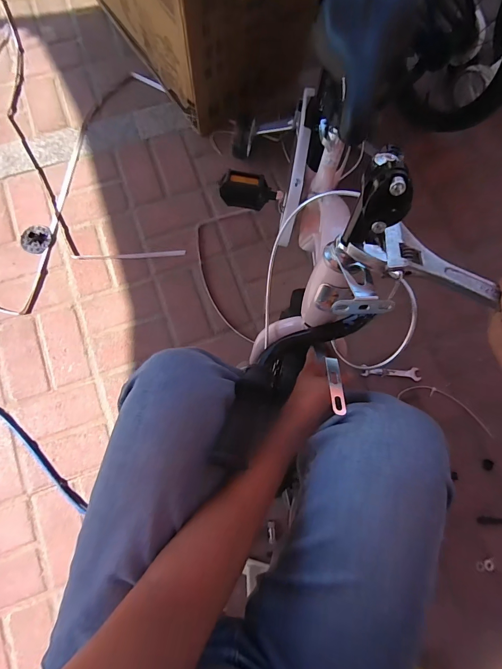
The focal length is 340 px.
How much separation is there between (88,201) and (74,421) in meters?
0.560

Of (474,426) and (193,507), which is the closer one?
(193,507)

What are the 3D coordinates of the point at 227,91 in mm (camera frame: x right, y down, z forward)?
(-61, -627, 876)

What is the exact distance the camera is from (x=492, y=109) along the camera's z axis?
2.687ft

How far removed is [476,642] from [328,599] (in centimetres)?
70.8

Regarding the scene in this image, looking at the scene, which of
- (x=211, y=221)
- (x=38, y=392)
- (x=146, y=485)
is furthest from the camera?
(x=211, y=221)

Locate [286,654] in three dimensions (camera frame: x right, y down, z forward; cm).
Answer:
(3.5, 31.7, 34.0)

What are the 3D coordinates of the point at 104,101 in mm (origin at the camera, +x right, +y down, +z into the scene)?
(-411, -654, 949)

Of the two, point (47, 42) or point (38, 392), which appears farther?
point (47, 42)

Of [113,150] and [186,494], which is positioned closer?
[186,494]

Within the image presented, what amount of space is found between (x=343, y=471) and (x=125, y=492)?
8.38 inches

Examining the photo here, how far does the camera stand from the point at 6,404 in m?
0.784

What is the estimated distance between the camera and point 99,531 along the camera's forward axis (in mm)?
330

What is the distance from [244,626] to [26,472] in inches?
24.55

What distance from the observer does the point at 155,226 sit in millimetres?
886

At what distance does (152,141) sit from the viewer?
917 millimetres

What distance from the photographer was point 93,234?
2.863 feet

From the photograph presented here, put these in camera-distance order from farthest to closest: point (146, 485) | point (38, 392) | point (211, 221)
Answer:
point (211, 221) > point (38, 392) > point (146, 485)

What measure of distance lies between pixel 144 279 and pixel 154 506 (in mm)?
652

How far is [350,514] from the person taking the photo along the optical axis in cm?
32.4

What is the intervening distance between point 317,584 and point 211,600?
0.109m

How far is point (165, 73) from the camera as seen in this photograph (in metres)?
0.864

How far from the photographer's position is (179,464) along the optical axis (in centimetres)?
32.9
